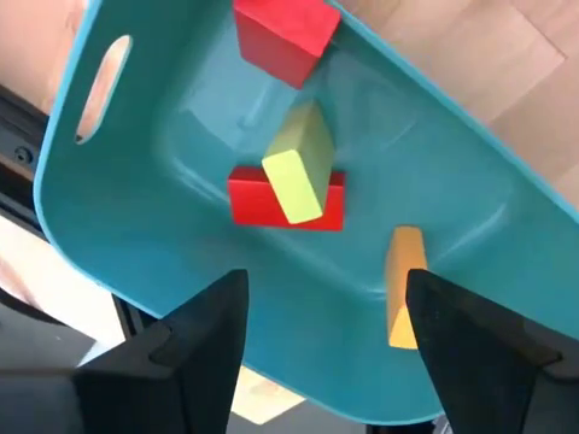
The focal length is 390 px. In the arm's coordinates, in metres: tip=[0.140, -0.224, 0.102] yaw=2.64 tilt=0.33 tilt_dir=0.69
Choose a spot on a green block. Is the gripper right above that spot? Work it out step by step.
Green block: pixel (296, 181)
Going straight down, the gripper lands at: (335, 131)
Offset right in the image ≈ -0.013 m
Offset up in the image ≈ 0.003 m
Image right, in the arm's axes = (cos(yaw), sin(yaw)) = (cos(2.64), sin(2.64)) = (-0.877, 0.481)
Image up, in the arm's axes = (-sin(yaw), cos(yaw)) = (-0.481, -0.877)
Move = offset right × image right + offset up × image up = -0.013 × (-0.877, 0.481) + 0.003 × (-0.481, -0.877) = (0.010, -0.009) m
Goal = tip + move = (0.140, -0.224) + (0.010, -0.009) = (0.150, -0.233) m
Length of the move = √(0.010² + (-0.009)²) = 0.013 m
Lined up (within 0.02 m)? 0.013 < 0.02, so yes
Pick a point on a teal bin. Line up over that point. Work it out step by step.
Teal bin: pixel (141, 242)
Going straight down, the gripper lands at: (335, 131)
Offset right in the image ≈ -0.089 m
Offset up in the image ≈ -0.043 m
Image right, in the arm's axes = (cos(yaw), sin(yaw)) = (cos(2.64), sin(2.64)) = (-0.877, 0.481)
Image up, in the arm's axes = (-sin(yaw), cos(yaw)) = (-0.481, -0.877)
Move = offset right × image right + offset up × image up = -0.089 × (-0.877, 0.481) + (-0.043) × (-0.481, -0.877) = (0.099, -0.005) m
Goal = tip + move = (0.140, -0.224) + (0.099, -0.005) = (0.239, -0.229) m
Length of the move = √(0.099² + (-0.005)²) = 0.099 m
Lined up to begin with (within 0.02 m)? 0.099 ≥ 0.02, so no
